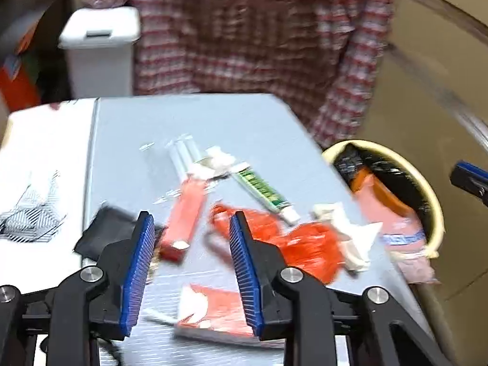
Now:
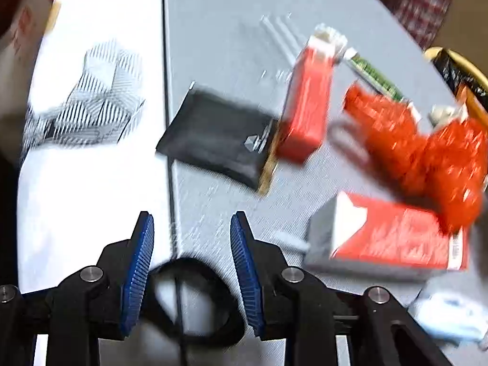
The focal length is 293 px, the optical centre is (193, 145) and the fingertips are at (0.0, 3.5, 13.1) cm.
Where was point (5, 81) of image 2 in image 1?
out of view
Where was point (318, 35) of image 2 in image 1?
[201, 161]
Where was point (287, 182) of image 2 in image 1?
[167, 275]
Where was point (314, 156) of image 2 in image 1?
[188, 256]
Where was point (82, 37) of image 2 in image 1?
[28, 155]
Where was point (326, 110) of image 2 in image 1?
[198, 222]
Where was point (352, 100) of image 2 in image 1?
[218, 214]
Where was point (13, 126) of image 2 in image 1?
out of view
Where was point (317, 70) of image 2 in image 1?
[191, 192]
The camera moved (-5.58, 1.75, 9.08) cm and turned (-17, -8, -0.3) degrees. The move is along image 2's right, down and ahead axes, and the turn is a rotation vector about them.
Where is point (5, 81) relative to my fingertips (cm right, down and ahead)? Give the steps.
Match in image 1: out of view, so can't triangulate
Estimated depth ~ 23.5 cm
Right of the camera ~ -18.1 cm
Down from the camera ~ -6.2 cm
From the fingertips = (right, down, depth) - fingertips = (-18.1, -6.2, 23.5) - (0.0, 3.5, 13.1) = (-18.1, -9.7, 10.4) cm
Would closing now pinch that exact spot? no
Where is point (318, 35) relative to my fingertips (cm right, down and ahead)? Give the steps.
Match in image 1: (201, 161)
Lens distortion: too large to triangulate
Estimated depth ~ 26.0 cm
Right of the camera ~ 12.5 cm
Down from the camera ~ -11.0 cm
From the fingertips = (right, down, depth) - fingertips = (12.5, -11.0, 26.0) - (0.0, 3.5, 13.1) = (12.5, -14.5, 12.9) cm
Would closing now pinch that exact spot? no
